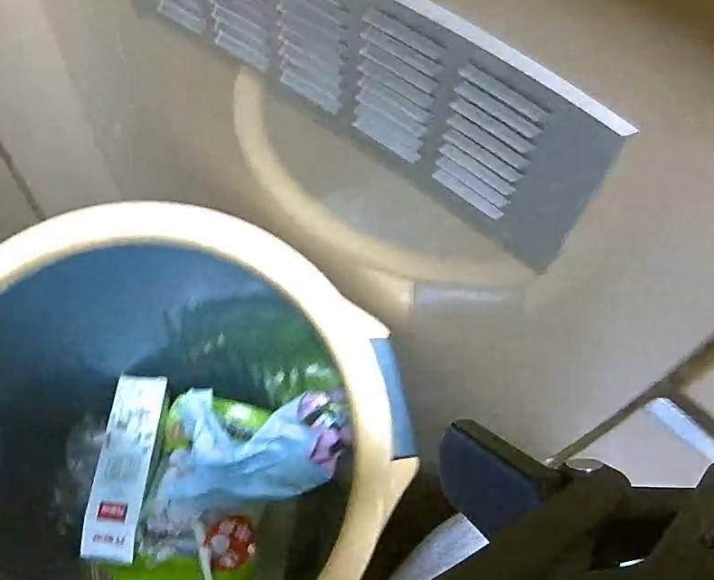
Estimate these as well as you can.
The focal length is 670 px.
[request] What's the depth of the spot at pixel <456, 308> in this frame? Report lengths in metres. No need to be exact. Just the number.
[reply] 0.32
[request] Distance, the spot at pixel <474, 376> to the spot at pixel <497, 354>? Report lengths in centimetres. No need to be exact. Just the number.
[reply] 4
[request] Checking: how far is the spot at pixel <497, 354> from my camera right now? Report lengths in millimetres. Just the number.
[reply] 324
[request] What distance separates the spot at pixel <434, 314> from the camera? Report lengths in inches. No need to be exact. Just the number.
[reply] 13
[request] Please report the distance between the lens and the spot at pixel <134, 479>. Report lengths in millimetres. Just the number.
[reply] 463
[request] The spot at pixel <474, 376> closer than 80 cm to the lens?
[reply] Yep.
